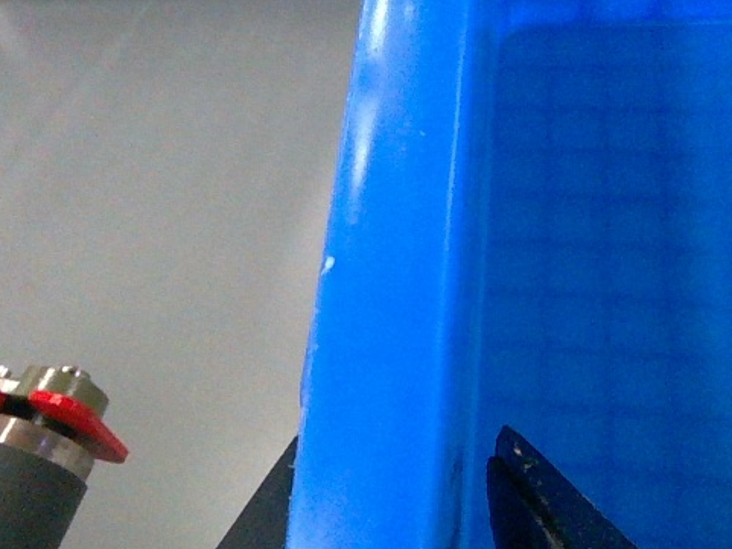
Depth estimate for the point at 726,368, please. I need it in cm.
about 21.0 cm
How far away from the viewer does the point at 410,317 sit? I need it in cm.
about 6.9 cm
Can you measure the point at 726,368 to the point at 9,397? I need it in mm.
about 409 mm
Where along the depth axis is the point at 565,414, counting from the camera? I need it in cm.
about 21.1 cm
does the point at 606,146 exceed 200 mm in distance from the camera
yep
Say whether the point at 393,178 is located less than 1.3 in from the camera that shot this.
nope
